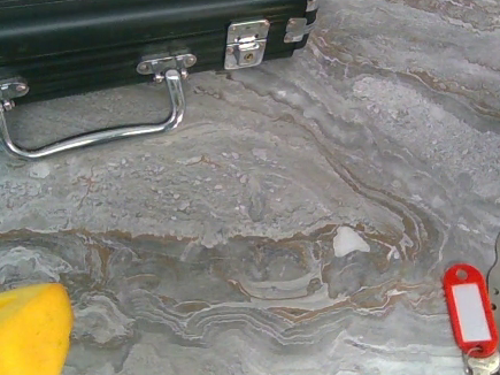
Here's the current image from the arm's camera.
Q1. If the gripper's shell got scuffed by the metal handle near [90, 138], which side, left or right in the camera's view, would the scuff least likely be on?
A1. right

Q2. Is the red tag near [470, 307]'s pixel column index in the image higher than the metal handle near [90, 138]'s?
A2. yes

Q3. Would a gripper nudging the red tag near [470, 307] straight to the image's vertical midline push it right or left?
A3. left

